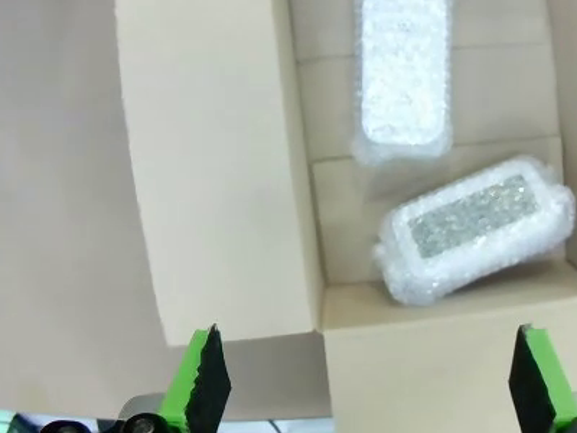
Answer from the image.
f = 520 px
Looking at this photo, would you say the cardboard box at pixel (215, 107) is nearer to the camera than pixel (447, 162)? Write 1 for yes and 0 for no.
1

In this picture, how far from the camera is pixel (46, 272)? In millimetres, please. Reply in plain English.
Along the camera's viewing axis, pixel (46, 272) is 561 millimetres out.

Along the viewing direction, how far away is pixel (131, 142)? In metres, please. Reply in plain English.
Relative to the camera, pixel (131, 142) sits at a depth of 0.385 metres.

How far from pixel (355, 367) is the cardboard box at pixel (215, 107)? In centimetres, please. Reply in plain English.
The straight-line distance between the cardboard box at pixel (215, 107) and pixel (355, 367) is 23.1 centimetres.

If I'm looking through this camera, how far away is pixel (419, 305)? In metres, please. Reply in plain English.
Measured from the camera, pixel (419, 305) is 0.434 metres away.

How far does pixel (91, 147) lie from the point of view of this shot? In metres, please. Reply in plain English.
From the viewpoint of this photo, pixel (91, 147) is 0.522 metres away.

